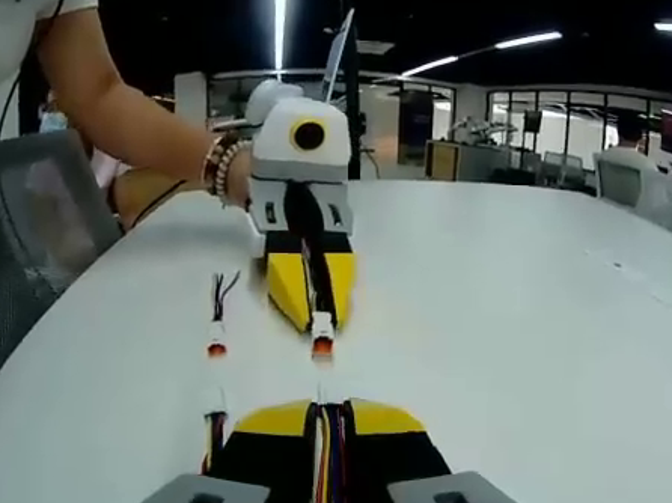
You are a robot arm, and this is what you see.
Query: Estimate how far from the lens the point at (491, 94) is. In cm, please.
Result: Around 559.7 cm
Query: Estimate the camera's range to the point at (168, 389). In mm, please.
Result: Around 133 mm
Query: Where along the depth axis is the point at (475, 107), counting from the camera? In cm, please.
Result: Around 566.5 cm
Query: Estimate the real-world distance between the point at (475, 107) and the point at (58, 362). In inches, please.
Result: Around 276.3 in
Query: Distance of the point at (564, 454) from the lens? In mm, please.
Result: Around 91 mm
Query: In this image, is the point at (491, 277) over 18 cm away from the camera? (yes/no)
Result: Yes
